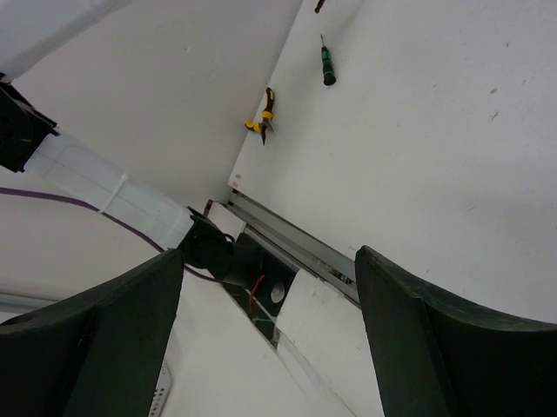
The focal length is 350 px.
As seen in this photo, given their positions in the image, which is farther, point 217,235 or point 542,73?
point 217,235

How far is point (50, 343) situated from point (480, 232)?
1.004 feet

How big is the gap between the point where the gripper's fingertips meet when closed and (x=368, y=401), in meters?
0.254

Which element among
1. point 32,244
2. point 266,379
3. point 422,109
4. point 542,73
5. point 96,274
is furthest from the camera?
point 96,274

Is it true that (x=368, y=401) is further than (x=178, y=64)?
No

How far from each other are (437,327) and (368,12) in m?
0.571

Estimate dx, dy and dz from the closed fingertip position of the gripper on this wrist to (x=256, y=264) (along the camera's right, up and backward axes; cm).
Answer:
(-3.2, -6.3, -38.3)

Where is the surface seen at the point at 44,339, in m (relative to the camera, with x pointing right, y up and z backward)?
(-0.044, -0.024, -0.063)

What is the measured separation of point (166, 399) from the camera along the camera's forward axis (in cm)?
69.5

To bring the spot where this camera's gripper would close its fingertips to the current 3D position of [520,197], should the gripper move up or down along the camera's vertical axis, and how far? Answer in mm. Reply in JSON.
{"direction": "up", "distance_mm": 30}

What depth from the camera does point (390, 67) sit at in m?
0.445

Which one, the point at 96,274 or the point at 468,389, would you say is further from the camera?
the point at 96,274

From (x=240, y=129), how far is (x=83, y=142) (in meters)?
0.318

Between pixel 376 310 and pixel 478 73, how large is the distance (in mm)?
320

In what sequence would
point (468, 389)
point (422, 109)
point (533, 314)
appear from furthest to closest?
point (422, 109) → point (533, 314) → point (468, 389)

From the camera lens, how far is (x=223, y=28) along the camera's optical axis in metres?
0.711

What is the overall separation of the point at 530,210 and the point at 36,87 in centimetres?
73.3

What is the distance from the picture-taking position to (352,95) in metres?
0.495

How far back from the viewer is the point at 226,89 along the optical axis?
2.448 ft

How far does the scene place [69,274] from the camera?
0.694 m

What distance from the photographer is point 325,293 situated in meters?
0.415

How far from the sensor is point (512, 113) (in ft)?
0.967

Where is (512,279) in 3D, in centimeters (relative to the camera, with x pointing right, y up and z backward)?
(17.4, -5.1, -25.6)

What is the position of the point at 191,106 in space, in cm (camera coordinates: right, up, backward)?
(-18.7, 22.1, -72.2)

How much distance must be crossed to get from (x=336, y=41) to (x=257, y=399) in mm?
572

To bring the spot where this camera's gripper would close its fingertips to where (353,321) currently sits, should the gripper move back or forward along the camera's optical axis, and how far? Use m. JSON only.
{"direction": "forward", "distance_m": 0.218}

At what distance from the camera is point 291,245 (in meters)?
0.527
